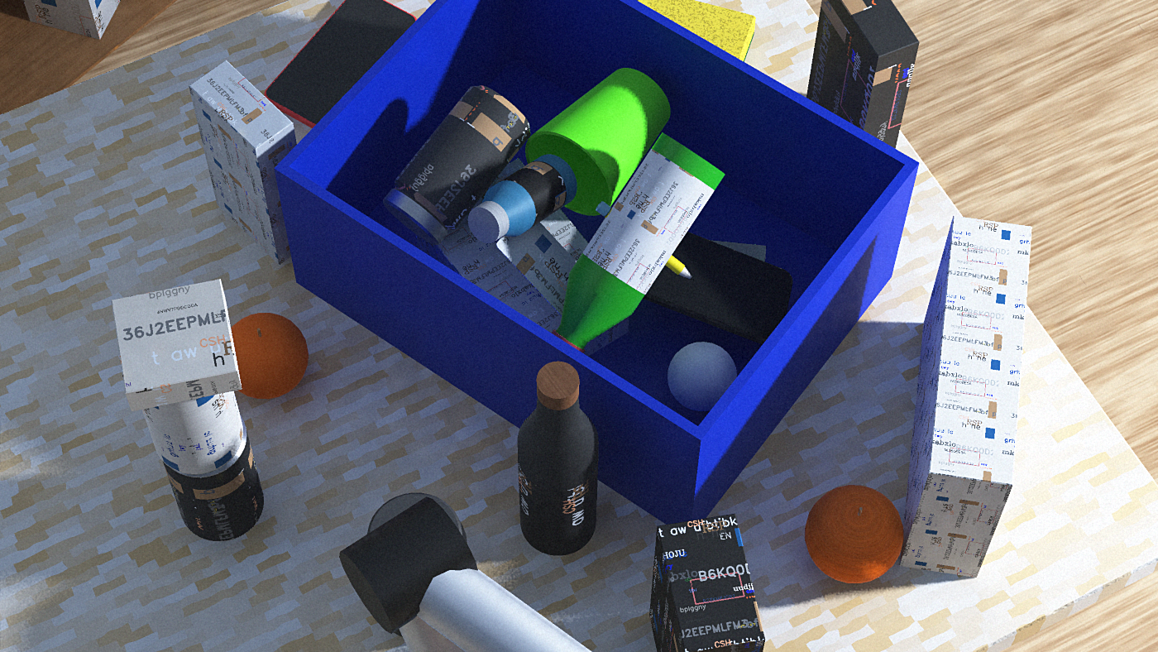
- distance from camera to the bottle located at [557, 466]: 5.4 feet
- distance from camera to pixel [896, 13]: 5.9 feet
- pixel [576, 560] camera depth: 5.8 feet
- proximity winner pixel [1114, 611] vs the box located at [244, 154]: The box located at [244, 154]
